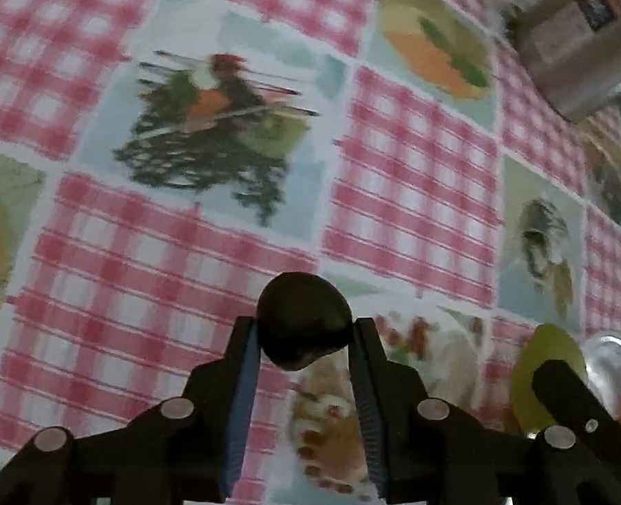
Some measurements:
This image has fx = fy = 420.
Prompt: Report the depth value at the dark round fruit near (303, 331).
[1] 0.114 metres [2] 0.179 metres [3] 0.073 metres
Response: [1]

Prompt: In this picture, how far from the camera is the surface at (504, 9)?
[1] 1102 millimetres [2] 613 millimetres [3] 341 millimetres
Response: [3]

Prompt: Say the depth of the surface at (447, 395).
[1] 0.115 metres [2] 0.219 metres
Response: [2]

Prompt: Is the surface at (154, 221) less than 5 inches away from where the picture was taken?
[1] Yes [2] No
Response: [2]

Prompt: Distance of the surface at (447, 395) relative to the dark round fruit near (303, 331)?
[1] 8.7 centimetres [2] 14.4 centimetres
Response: [2]

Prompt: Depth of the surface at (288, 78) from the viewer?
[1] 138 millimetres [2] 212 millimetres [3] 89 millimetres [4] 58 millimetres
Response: [2]

